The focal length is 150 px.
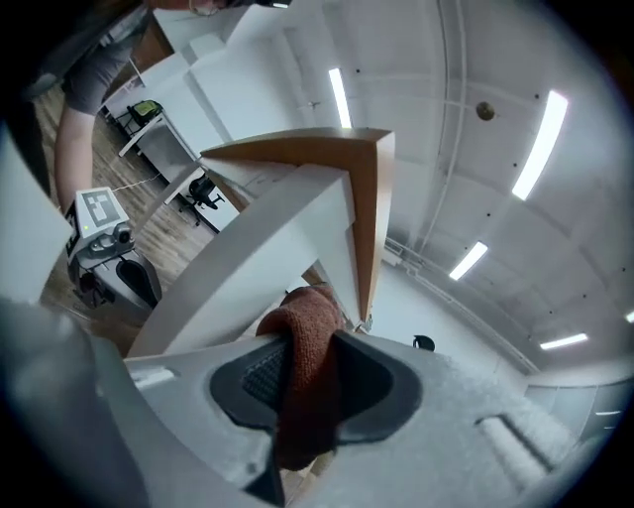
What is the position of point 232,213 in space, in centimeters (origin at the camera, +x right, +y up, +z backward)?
(-194.9, 95.2, -302.7)

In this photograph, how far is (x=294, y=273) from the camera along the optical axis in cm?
12.4

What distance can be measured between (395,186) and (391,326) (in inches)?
130.64

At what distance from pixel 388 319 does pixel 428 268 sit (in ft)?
5.617

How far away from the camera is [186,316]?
0.070 metres

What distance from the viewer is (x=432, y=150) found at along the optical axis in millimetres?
1771

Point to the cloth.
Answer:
[309, 341]

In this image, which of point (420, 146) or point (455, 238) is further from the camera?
point (455, 238)

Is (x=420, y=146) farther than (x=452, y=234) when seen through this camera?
No

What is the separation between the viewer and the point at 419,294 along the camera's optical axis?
3.538 m

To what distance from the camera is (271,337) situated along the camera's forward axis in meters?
0.086

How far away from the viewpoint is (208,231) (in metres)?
2.440

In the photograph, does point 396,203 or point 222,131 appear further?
point 396,203

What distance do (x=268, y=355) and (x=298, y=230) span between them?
0.075 m

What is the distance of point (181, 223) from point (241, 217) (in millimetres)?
2308

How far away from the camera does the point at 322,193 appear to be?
9.1 centimetres

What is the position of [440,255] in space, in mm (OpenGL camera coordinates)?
(3181, 17, -3291)

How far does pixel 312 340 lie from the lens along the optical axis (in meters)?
0.087
